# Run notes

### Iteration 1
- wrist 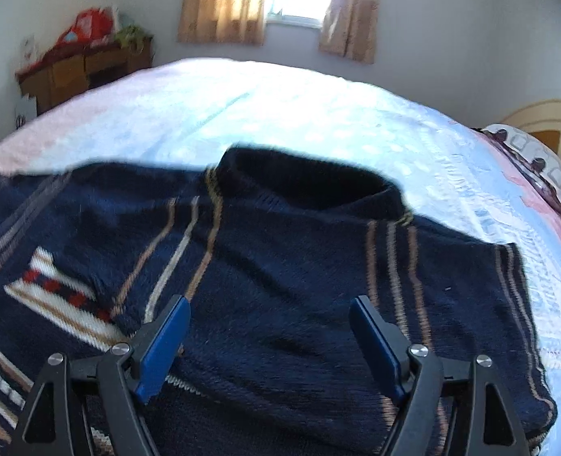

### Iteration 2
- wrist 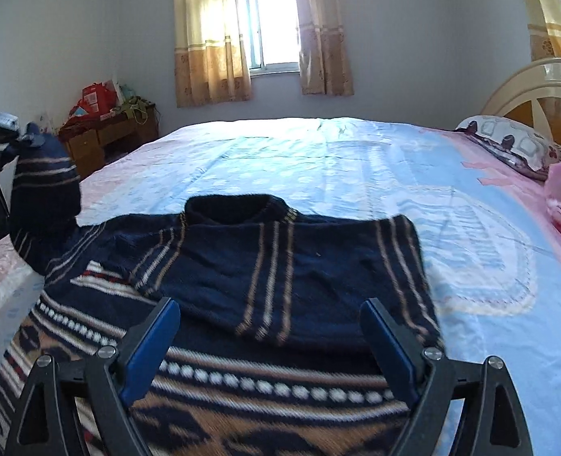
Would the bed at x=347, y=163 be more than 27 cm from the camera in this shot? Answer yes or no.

Yes.

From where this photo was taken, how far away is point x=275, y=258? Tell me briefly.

It's about 26.2 cm away.

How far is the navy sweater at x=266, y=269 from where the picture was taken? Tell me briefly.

I'd estimate 25.1 cm.

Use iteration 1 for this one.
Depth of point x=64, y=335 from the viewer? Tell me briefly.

8.7 cm, roughly.

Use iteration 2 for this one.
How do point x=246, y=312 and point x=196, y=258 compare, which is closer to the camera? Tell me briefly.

It's point x=246, y=312.

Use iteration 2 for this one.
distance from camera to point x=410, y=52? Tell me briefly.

I'd estimate 142.5 cm.

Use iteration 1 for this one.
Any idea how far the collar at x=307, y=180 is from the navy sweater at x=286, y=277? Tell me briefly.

Best guess: 8.4 cm.

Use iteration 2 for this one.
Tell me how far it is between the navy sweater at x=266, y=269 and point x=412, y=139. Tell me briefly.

Looks like 78.3 cm.

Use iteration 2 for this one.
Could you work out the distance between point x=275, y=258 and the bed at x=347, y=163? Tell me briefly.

Roughly 37.1 cm in a straight line.

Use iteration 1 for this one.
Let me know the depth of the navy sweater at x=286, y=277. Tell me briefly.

Close to 13.5 cm.

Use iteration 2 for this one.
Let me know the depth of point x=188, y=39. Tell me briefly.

Somewhere near 163.9 cm.

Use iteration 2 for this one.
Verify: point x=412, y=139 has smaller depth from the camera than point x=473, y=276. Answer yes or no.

No.

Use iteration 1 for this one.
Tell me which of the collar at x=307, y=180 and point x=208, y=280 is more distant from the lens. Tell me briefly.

The collar at x=307, y=180 is the farther one.

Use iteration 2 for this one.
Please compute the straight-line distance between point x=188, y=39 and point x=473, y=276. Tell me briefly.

My estimate is 246.8 cm.

